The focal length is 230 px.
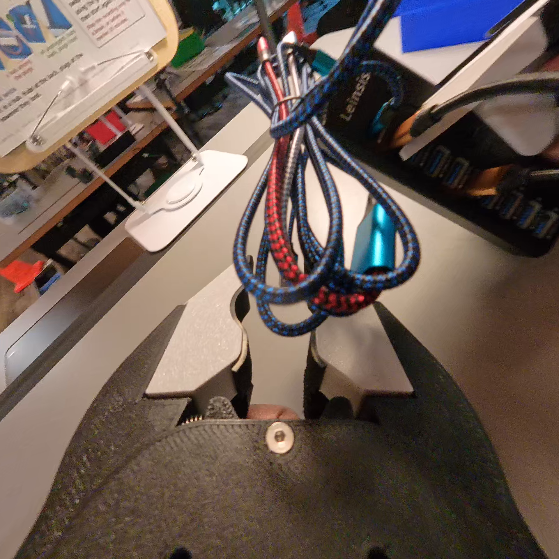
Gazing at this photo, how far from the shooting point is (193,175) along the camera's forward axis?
437 mm

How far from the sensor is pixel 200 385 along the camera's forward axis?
65 mm

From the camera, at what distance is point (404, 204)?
243 mm

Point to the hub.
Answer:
(499, 196)

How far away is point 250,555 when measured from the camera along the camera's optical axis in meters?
0.037

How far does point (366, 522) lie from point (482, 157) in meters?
0.173

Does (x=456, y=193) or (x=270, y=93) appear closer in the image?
(x=270, y=93)

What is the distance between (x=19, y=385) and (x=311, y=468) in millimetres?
457

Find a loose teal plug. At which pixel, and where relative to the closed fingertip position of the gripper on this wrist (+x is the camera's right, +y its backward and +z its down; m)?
(375, 239), offset (0.025, 0.092, 0.005)

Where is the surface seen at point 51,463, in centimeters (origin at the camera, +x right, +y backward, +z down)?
(-22.7, -23.4, 18.4)

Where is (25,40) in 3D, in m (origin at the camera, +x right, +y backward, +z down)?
(-0.298, -0.275, -0.280)

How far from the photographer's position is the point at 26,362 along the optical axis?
33.6cm

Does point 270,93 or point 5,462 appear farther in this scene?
point 5,462

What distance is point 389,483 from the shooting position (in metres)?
0.044

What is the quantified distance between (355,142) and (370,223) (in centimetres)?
8.7

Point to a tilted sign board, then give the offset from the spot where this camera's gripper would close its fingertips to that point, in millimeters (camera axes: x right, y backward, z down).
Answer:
(75, 60), offset (-263, -150, -267)

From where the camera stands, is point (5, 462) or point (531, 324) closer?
point (531, 324)

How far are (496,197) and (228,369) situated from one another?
173mm

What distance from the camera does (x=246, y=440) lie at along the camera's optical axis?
5.0 centimetres

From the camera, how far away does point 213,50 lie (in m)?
1.606
